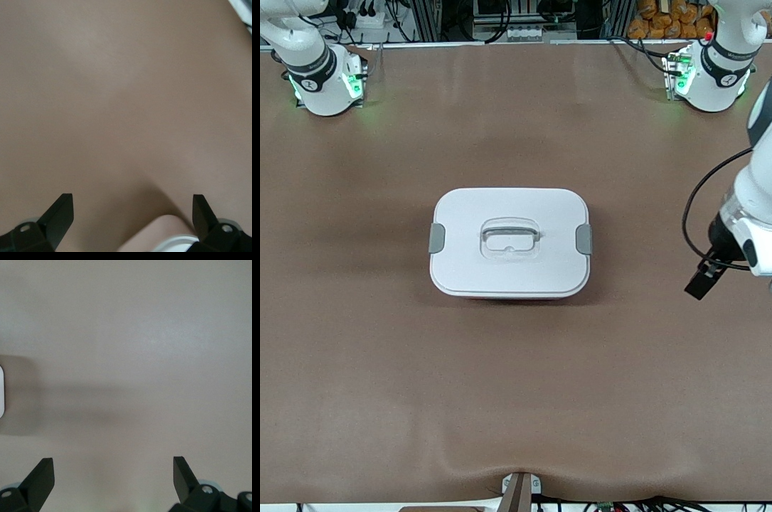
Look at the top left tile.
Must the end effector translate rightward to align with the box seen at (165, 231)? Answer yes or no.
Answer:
Yes.
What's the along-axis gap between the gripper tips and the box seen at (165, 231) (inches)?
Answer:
The box seen at (165, 231) is 9.0 inches ahead.
